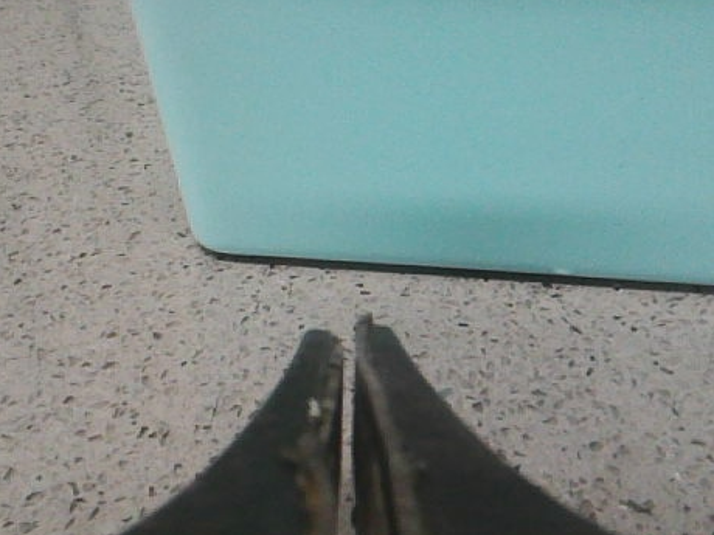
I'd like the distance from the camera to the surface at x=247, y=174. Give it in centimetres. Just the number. 18.6
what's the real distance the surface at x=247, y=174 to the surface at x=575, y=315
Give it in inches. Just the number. 3.5
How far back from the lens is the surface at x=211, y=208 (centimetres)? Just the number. 19.5
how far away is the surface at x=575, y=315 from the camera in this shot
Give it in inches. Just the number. 7.7
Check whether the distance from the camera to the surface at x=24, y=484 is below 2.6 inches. no
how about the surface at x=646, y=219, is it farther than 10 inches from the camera no
